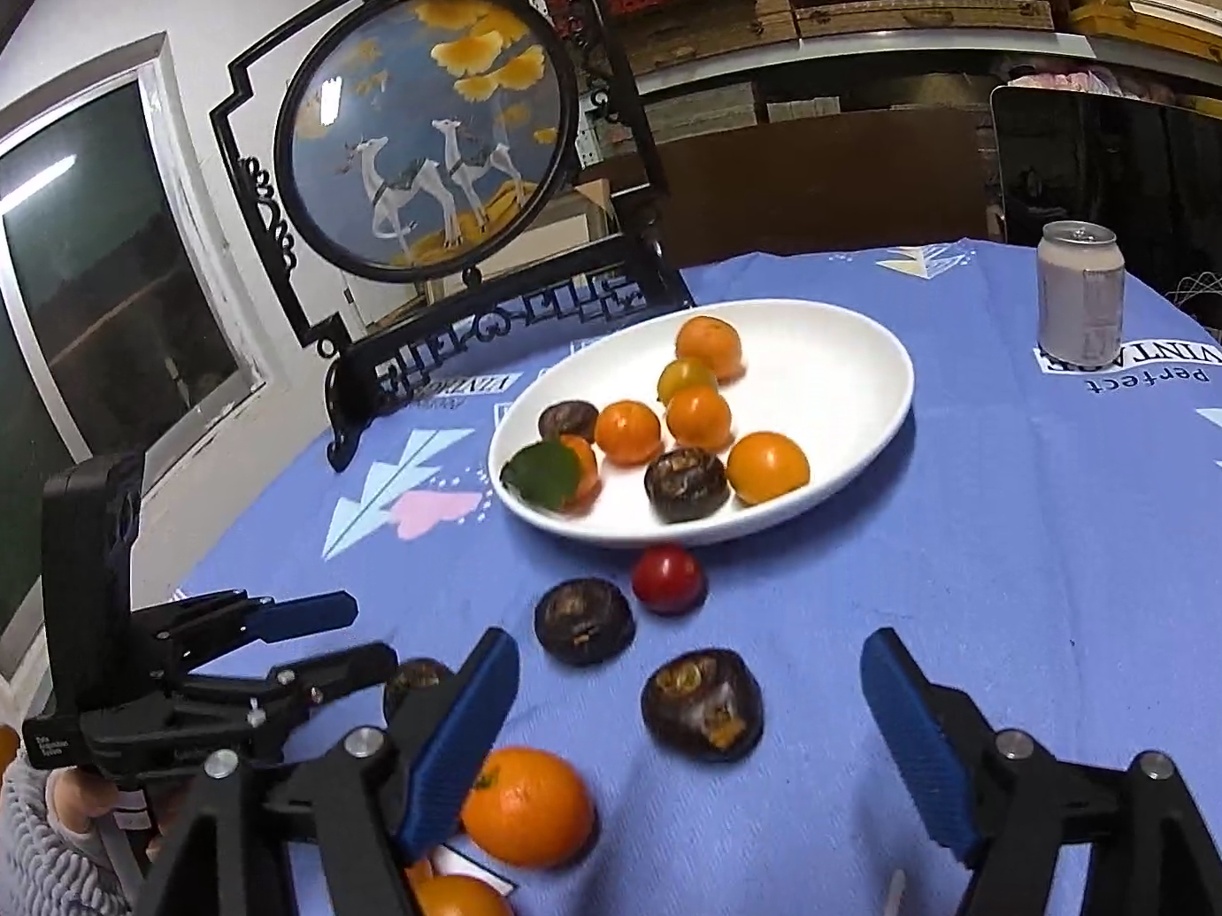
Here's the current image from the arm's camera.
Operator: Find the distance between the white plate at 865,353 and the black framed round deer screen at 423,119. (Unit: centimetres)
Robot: 43.4
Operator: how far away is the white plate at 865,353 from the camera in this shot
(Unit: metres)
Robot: 0.323
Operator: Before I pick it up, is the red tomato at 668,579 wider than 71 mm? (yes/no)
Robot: no
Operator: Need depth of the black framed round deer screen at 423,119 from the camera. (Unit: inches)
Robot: 14.4
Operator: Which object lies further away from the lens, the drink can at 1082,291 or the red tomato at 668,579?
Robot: drink can
